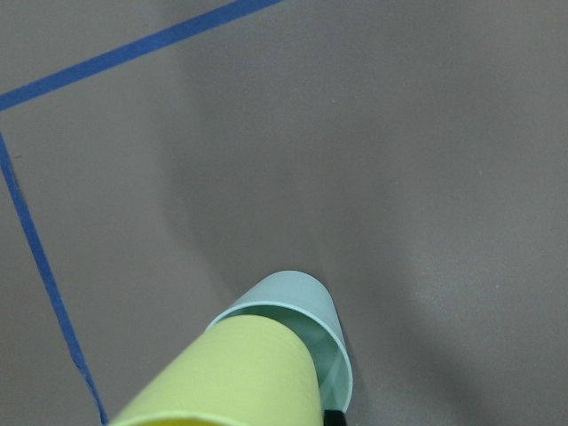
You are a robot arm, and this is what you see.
I'm trying to figure out if the yellow cup @ (231, 374) or point (239, 287) is closer to the camera. Which?
=> The yellow cup @ (231, 374)
From where this photo was taken, how far away is point (67, 79)? I need it in cm.
=> Approximately 28.0 centimeters
How much distance lies between the yellow cup @ (231, 374) and point (49, 118), point to point? I need it in cm.
=> Approximately 25.4 centimeters
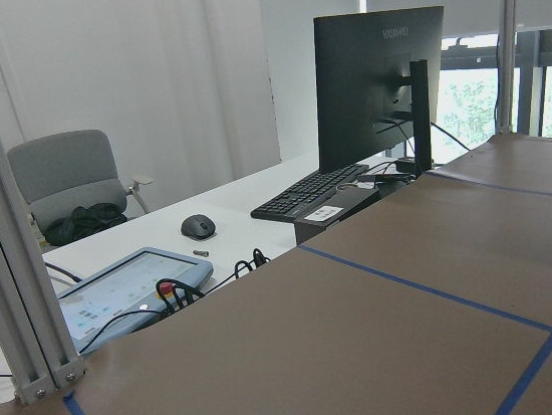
I'm trying to figure out if the monitor @ (378, 82) or point (216, 17) is closer to the camera. Which?
=> The monitor @ (378, 82)
From where this photo was taken, how far away is point (129, 350)? I need it in cm.
=> Approximately 61.6 centimeters
How much distance lies between point (326, 70) and the monitor @ (378, 82), point to point? I need it in cm.
=> Approximately 18.2 centimeters
